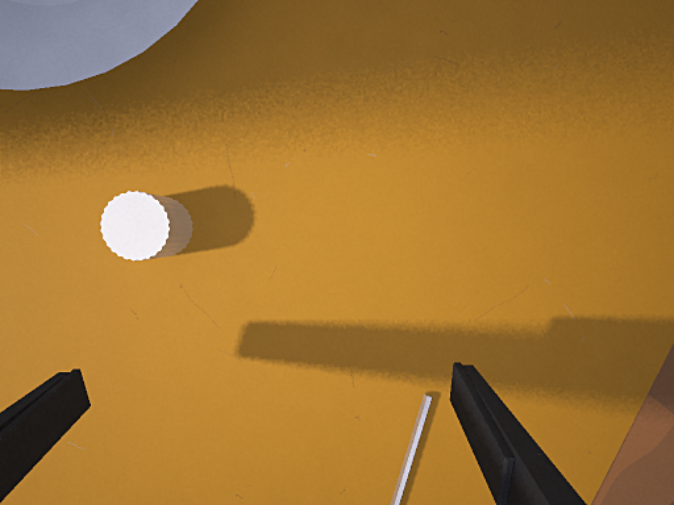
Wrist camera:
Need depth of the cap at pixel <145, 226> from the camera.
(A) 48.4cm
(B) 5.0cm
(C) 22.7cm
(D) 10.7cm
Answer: D
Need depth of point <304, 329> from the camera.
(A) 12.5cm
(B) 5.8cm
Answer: A
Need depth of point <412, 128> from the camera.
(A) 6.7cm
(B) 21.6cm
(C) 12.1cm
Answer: C
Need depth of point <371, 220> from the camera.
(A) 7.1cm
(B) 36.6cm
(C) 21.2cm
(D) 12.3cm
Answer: D
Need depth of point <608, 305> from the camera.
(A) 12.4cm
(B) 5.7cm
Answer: A
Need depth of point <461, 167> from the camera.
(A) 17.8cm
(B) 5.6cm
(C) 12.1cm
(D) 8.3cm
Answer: C
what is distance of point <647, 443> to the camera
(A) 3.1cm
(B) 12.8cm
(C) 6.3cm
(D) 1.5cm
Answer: B
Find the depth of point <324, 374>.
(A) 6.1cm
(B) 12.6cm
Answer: B
